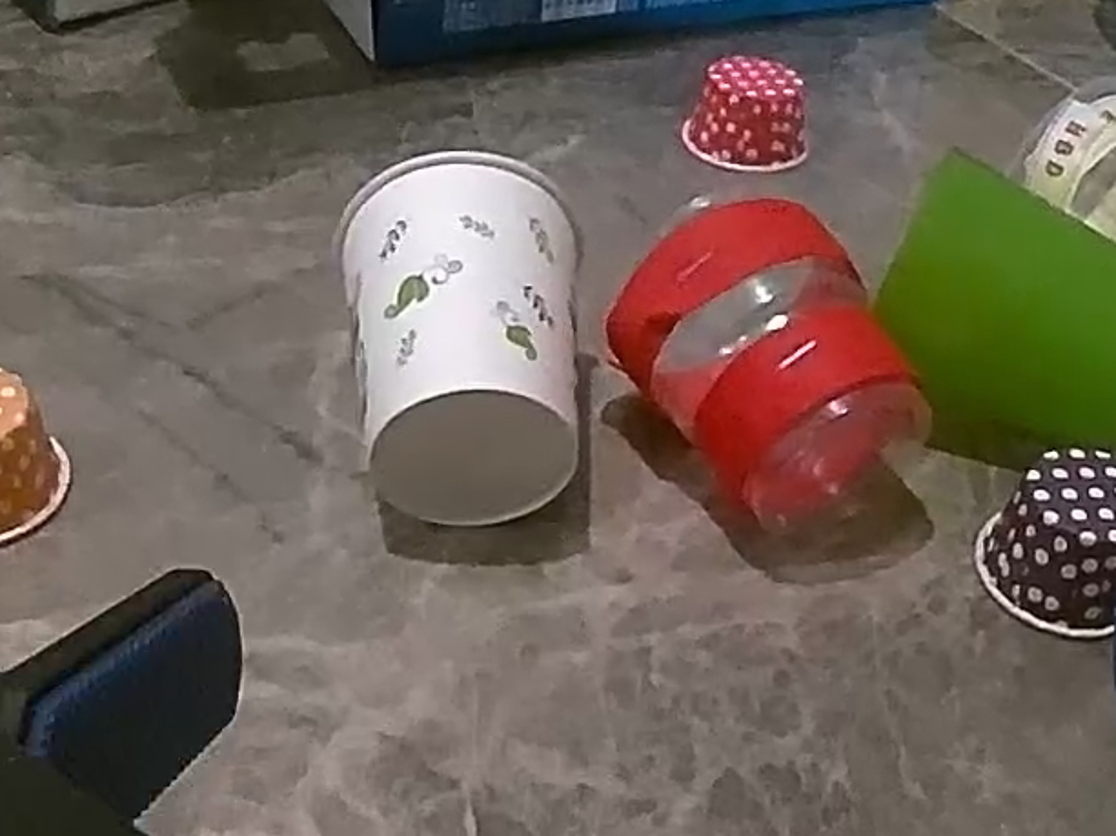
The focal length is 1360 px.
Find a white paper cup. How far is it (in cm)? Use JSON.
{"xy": [461, 336], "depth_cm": 32.1}
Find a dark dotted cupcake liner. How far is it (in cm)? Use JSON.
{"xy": [1073, 538], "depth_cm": 32.1}
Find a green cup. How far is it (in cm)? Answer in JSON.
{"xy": [1033, 303], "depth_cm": 36.3}
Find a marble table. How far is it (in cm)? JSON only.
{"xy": [603, 725], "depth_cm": 29.5}
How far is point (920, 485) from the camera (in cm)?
37.3
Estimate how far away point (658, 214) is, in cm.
48.1
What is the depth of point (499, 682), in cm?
30.2
